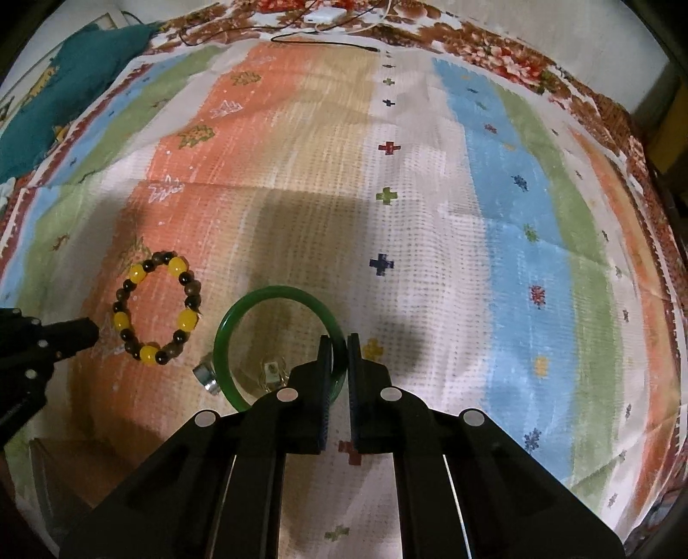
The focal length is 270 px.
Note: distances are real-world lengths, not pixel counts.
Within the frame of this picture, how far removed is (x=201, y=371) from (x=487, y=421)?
0.146 m

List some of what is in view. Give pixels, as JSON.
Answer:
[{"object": "teal cloth", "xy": [64, 86]}, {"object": "black cable", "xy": [323, 43]}, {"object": "white charger", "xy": [323, 16]}, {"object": "silver ring", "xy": [206, 375]}]

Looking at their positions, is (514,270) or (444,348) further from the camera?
(514,270)

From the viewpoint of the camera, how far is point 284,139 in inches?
8.48

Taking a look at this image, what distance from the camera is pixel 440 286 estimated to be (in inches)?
6.65

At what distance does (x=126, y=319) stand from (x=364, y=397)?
0.175 metres

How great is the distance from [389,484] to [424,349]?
0.286 feet

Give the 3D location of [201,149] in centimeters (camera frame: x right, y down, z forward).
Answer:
(-13.6, -12.7, 20.4)

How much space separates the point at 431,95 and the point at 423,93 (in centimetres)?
1.2

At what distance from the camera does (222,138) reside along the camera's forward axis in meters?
0.210

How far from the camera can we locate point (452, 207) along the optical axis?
7.65 inches

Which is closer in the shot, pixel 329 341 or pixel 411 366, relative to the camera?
pixel 329 341

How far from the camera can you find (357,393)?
83mm

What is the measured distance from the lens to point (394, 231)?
0.184 meters

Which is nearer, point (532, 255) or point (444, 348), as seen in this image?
point (444, 348)

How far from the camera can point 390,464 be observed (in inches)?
4.89

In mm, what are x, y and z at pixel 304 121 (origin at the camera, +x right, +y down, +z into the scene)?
(-39, -159, 227)

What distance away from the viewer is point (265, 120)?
0.737 feet
